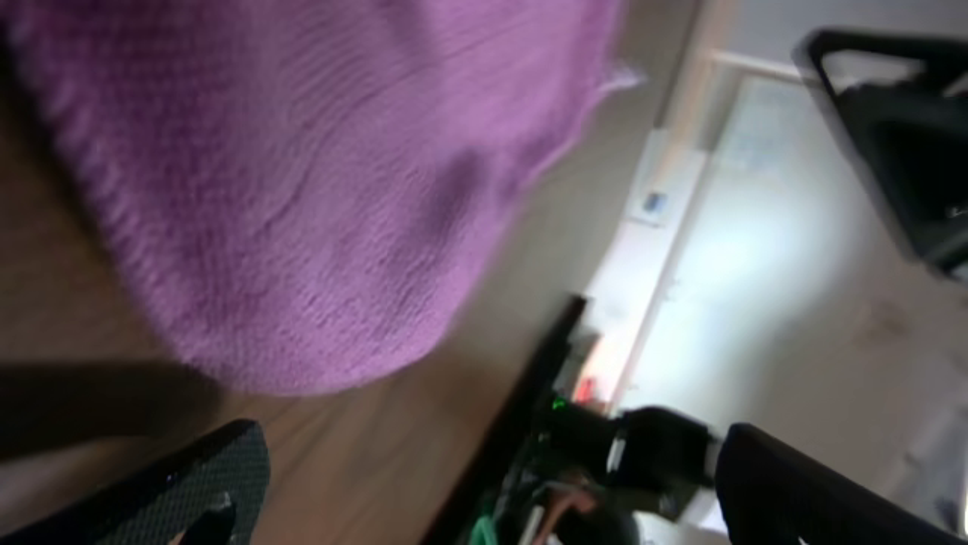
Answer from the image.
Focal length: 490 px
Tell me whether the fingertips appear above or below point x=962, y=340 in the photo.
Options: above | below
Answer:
below
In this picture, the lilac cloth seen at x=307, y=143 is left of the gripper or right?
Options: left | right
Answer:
left
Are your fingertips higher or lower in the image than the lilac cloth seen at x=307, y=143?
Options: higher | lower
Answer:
lower
